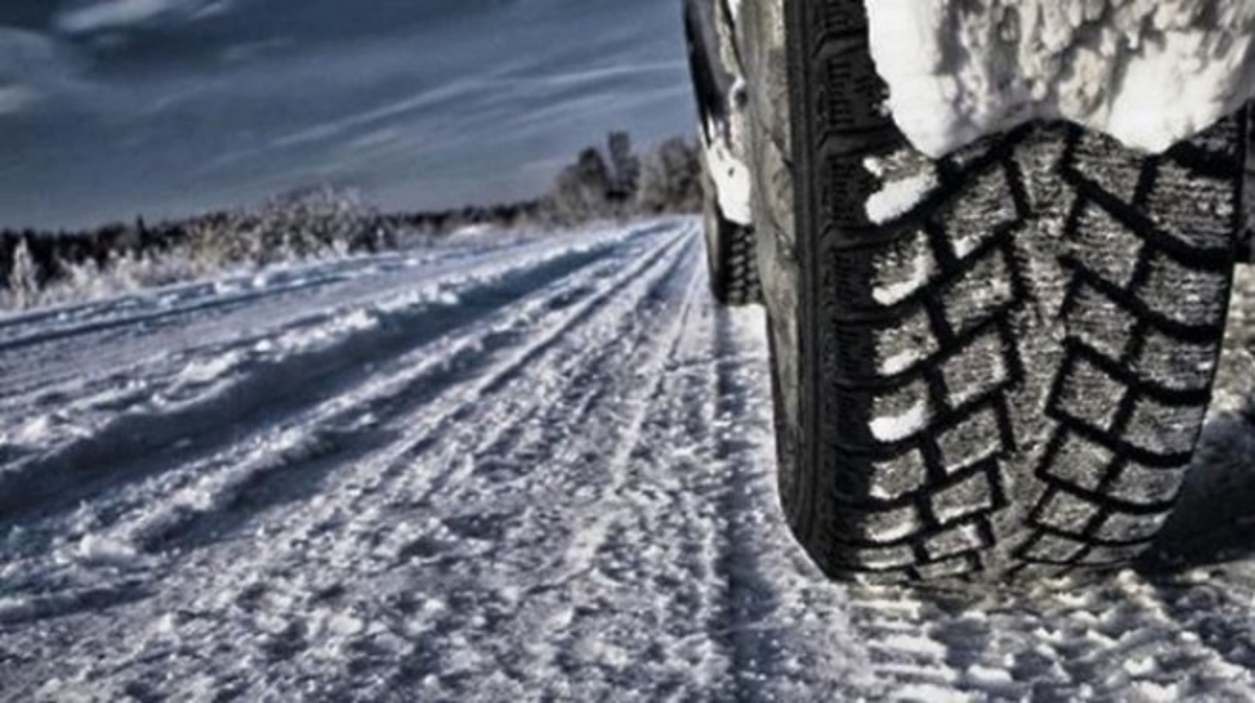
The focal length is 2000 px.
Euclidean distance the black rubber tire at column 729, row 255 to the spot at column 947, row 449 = 2.43 metres
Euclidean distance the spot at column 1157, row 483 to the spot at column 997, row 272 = 0.29 metres
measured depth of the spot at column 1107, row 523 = 2.05 metres
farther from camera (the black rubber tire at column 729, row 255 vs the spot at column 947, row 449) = the black rubber tire at column 729, row 255
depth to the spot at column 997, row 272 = 1.95 metres
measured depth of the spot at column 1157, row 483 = 2.04 metres
